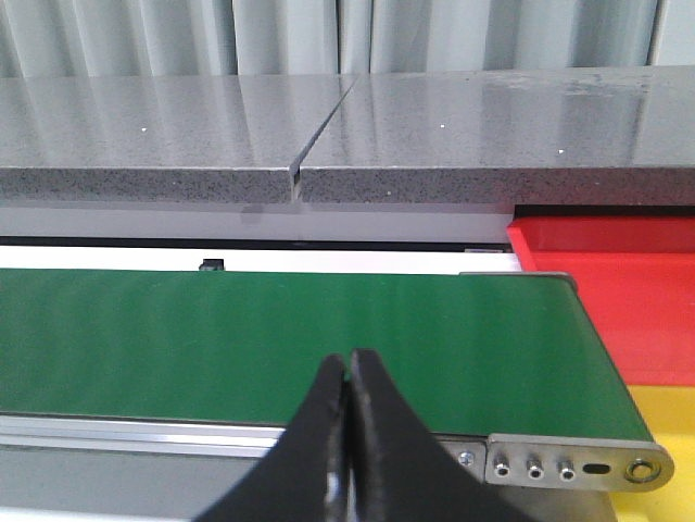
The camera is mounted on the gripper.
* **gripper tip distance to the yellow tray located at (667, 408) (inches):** 11.7
